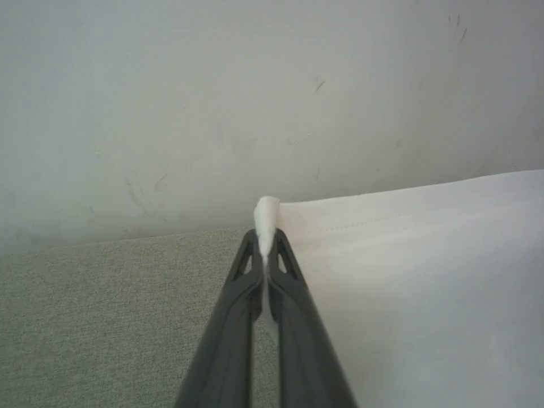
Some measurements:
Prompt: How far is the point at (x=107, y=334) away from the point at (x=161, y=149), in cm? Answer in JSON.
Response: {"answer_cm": 20.7}

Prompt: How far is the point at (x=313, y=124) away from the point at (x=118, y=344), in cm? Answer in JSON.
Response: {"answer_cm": 30.1}

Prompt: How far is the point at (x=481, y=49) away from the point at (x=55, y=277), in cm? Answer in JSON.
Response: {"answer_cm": 52.4}

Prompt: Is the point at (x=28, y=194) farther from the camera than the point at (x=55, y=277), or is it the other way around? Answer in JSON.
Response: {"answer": "point at (x=28, y=194)"}

